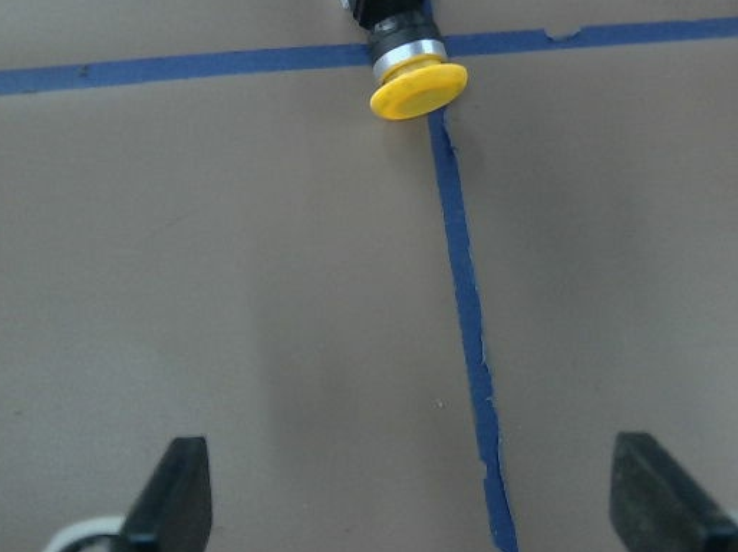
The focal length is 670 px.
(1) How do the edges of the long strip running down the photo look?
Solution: Its edges look uneven and torn in places.
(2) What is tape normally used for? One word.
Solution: Sticking
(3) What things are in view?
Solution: Blue tape, a yellow-capped device, dark gripper fingers, a pale curved object, a grey-brown surface
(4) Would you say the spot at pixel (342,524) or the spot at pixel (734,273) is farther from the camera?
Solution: The spot at pixel (734,273)
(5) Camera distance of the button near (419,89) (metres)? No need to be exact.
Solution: 0.25 m
